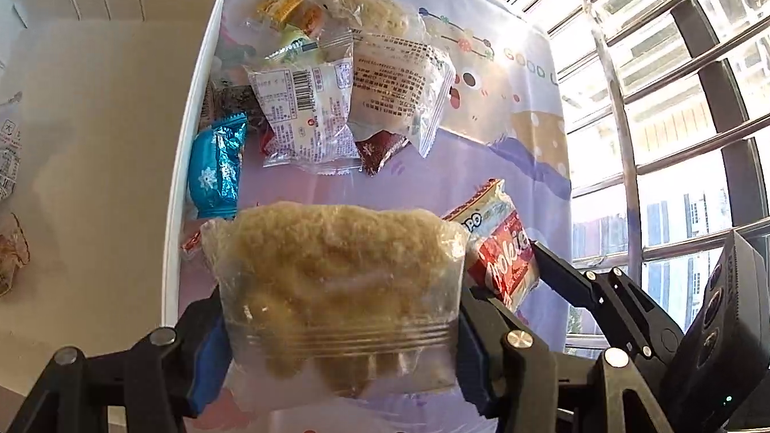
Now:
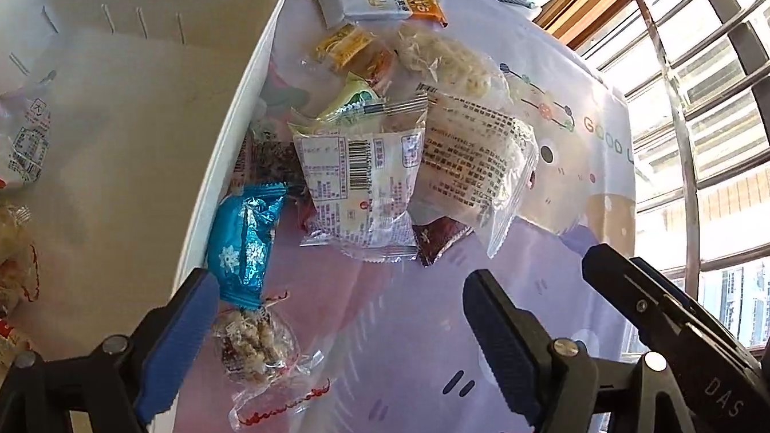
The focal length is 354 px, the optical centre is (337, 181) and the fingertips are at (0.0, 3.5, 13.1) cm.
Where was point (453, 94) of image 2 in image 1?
[375, 33]
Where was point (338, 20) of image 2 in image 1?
out of view
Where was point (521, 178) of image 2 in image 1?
[441, 92]
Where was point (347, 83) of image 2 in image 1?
[286, 34]
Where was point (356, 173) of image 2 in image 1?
[301, 97]
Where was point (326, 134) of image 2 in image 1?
[274, 69]
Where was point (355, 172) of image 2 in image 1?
[300, 95]
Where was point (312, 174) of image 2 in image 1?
[267, 102]
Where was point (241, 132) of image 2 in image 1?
[204, 85]
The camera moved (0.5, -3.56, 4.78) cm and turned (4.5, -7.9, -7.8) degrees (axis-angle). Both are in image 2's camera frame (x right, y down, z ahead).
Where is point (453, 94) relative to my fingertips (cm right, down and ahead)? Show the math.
In image 1: (375, 33)
Lens distortion: too large to triangulate
Depth by eye: about 26.0 cm
Right of the camera: about 9.0 cm
Down from the camera: about -6.8 cm
Offset = (right, down, depth) - fingertips = (9.0, -6.8, 26.0) - (0.0, 3.5, 13.1) = (9.0, -10.3, 12.9) cm
Would the fingertips close on that exact spot? no
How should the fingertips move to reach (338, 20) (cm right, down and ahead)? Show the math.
In image 1: out of view, so can't triangulate
Depth by eye: about 28.4 cm
Right of the camera: about 0.1 cm
Down from the camera: about -13.9 cm
Offset = (right, down, depth) - fingertips = (0.1, -13.9, 28.4) - (0.0, 3.5, 13.1) = (0.1, -17.4, 15.3) cm
Would the fingertips close on that exact spot? no
